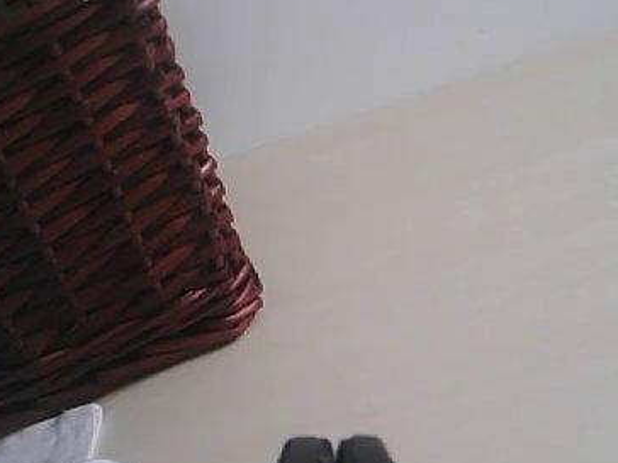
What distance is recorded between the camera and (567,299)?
402mm

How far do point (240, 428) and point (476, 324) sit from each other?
126mm

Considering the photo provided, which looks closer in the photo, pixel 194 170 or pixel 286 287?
pixel 194 170

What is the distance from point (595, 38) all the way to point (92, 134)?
409 mm

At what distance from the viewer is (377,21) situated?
630 millimetres

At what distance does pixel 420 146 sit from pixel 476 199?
9.2 centimetres

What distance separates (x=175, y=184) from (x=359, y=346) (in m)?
0.125

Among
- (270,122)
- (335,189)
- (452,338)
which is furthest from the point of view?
(270,122)

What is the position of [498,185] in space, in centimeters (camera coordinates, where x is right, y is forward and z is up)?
(11.6, 50.9, 2.8)

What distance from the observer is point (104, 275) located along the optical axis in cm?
43.2

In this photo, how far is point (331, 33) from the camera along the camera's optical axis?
2.078 feet

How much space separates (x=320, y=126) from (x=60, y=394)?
311mm

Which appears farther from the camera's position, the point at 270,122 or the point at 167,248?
the point at 270,122

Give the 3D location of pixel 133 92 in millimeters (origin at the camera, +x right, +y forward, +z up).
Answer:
(-82, 398, 65)

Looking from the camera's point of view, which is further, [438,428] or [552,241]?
[552,241]

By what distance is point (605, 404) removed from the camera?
341 mm

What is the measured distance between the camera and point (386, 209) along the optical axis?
0.531 m

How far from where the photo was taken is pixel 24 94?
381mm

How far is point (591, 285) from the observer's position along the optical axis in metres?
0.405

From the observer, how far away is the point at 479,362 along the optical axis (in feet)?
1.269

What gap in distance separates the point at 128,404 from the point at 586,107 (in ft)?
1.132

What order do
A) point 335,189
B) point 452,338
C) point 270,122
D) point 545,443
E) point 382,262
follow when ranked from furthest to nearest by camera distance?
1. point 270,122
2. point 335,189
3. point 382,262
4. point 452,338
5. point 545,443

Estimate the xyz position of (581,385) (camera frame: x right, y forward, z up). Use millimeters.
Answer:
(117, 354, -66)
